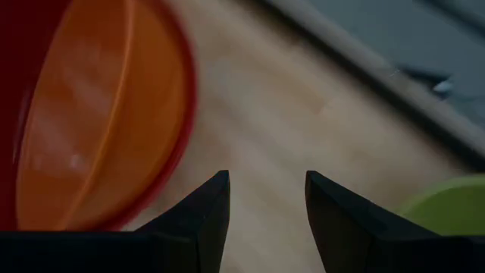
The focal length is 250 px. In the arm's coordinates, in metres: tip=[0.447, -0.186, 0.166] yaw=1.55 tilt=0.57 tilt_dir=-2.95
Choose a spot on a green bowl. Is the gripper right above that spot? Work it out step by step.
Green bowl: at (447, 209)
Where the gripper would land: (274, 183)
Error right in the image ≈ 0.148 m
Error up in the image ≈ -0.023 m
Image right, in the arm's axes = (cos(yaw), sin(yaw)) = (cos(1.55), sin(1.55)) = (0.021, 1.000)
Image up, in the arm's axes = (-sin(yaw), cos(yaw)) = (-1.000, 0.021)
Move = error right × image right + error up × image up = 0.148 × (0.021, 1.000) + (-0.023) × (-1.000, 0.021) = (0.026, 0.148) m
New position = tip + move = (0.447, -0.186) + (0.026, 0.148) = (0.473, -0.038) m
Length of the move = √(0.026² + 0.148²) = 0.150 m
Lined up (within 0.02 m)? 0.150 ≥ 0.02, so no
